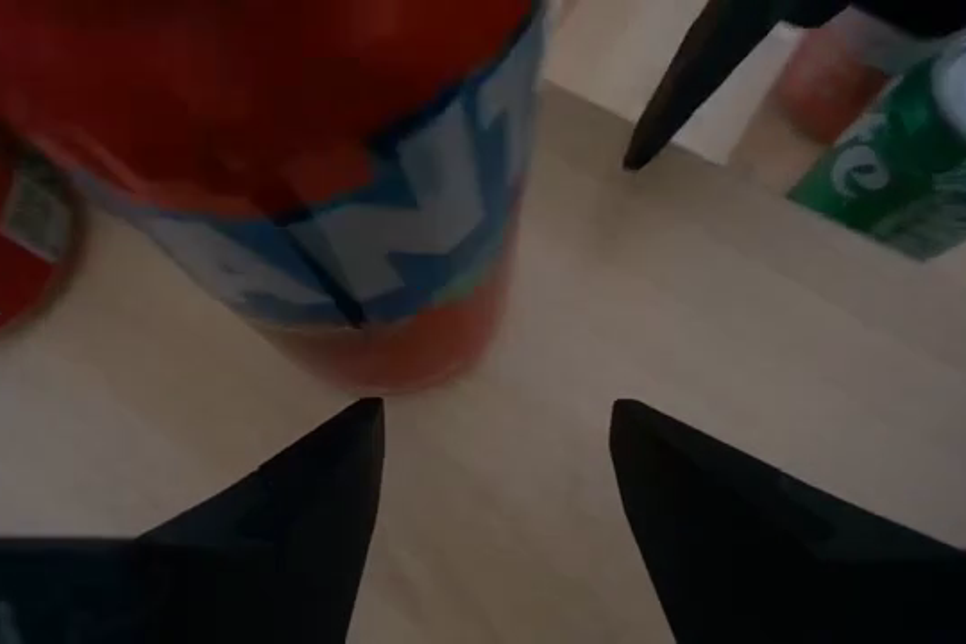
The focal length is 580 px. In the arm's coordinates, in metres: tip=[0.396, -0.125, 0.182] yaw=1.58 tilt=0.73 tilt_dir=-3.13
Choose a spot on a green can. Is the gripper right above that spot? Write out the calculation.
Green can: pixel (913, 181)
Where the gripper would land: (492, 457)
Offset right in the picture ≈ 0.158 m
Offset up in the picture ≈ 0.105 m
Picture right, in the arm's axes = (cos(yaw), sin(yaw)) = (cos(1.58), sin(1.58)) = (-0.009, 1.000)
Picture up, in the arm's axes = (-sin(yaw), cos(yaw)) = (-1.000, -0.009)
Move = offset right × picture right + offset up × picture up = 0.158 × (-0.009, 1.000) + 0.105 × (-1.000, -0.009) = (-0.106, 0.157) m
Goal = tip + move = (0.396, -0.125) + (-0.106, 0.157) = (0.290, 0.032) m
Distance to move = √((-0.106)² + 0.157²) = 0.189 m
Lined up (within 0.02 m)? 0.189 ≥ 0.02, so no
